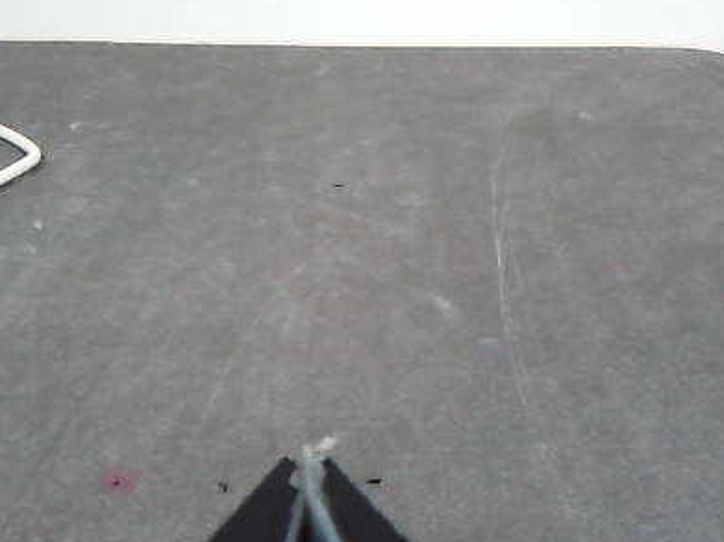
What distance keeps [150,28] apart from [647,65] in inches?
16.47

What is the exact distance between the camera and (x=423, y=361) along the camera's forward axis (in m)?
0.35

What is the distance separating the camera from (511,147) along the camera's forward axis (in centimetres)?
55.8

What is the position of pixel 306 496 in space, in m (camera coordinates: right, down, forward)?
(-0.007, 0.031, 0.111)

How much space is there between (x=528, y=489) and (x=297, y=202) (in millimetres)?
234

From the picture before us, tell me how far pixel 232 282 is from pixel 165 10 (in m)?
0.40

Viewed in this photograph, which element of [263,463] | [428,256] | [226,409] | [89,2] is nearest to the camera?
[263,463]

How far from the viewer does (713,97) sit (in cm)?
66.5

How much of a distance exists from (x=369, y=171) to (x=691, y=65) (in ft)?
1.20

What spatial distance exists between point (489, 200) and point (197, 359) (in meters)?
0.22

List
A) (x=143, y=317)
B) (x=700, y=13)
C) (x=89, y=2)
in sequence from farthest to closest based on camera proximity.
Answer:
(x=700, y=13)
(x=89, y=2)
(x=143, y=317)

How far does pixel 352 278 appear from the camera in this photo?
0.41 metres

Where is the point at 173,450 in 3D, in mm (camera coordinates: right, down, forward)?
(-68, 65, 297)

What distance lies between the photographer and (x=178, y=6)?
2.311 feet

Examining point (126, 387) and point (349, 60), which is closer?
point (126, 387)

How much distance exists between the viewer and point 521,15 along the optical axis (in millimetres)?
737

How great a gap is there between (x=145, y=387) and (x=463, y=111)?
36.3 centimetres

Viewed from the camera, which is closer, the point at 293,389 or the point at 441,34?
the point at 293,389

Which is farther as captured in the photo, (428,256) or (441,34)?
(441,34)

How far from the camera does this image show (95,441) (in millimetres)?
298

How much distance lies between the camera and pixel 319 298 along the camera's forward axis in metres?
0.39

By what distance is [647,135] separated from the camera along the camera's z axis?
58.6 centimetres

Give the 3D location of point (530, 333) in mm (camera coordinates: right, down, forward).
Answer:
(75, 28, 374)
